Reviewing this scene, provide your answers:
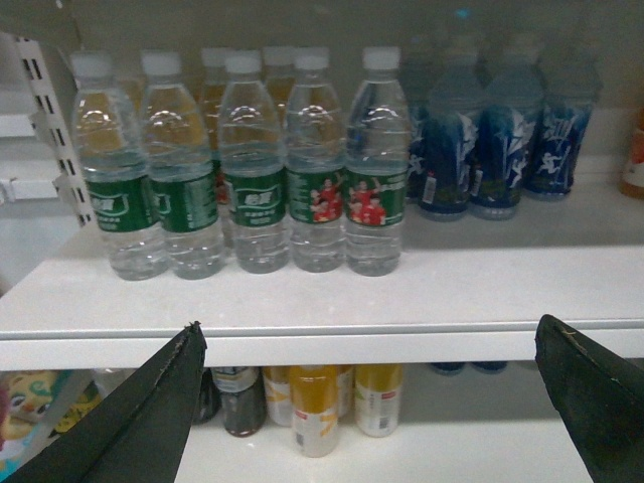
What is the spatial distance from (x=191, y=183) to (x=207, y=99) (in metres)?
0.109

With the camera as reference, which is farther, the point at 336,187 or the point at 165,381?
the point at 336,187

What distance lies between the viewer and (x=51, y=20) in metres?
0.484

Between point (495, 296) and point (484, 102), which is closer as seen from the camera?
point (495, 296)

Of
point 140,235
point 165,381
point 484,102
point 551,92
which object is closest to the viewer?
point 165,381

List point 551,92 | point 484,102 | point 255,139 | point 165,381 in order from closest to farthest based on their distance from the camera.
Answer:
point 165,381 < point 255,139 < point 484,102 < point 551,92

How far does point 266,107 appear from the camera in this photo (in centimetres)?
37.4

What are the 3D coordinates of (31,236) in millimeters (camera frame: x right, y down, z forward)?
(-512, -26, 688)

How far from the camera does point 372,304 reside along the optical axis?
0.396m

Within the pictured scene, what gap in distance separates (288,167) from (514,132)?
29.1cm

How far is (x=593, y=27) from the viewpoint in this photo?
54.0 cm

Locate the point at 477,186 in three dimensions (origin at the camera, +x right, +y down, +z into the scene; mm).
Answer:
(199, -89, 545)

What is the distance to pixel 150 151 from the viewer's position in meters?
0.372

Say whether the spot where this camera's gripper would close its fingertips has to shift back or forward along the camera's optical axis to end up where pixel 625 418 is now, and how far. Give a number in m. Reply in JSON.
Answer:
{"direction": "back", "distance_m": 0.026}

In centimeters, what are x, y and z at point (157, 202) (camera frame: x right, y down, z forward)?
(-16.9, -4.8, 39.5)

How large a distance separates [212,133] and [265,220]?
0.370 feet

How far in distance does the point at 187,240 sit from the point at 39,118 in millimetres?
378

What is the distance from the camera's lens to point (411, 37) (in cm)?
54.3

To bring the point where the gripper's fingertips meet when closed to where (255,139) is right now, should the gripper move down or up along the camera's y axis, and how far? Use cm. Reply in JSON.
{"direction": "up", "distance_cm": 12.8}

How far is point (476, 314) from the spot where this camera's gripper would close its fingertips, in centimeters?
31.0

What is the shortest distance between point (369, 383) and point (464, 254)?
214 millimetres

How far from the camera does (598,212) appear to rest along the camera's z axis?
56.5 cm

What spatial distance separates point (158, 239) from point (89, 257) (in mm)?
123

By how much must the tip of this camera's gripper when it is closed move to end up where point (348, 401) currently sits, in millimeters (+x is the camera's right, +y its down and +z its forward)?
(19, 201, 498)

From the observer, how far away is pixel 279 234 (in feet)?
1.409

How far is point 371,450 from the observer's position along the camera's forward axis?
575 mm

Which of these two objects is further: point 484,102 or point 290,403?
point 290,403
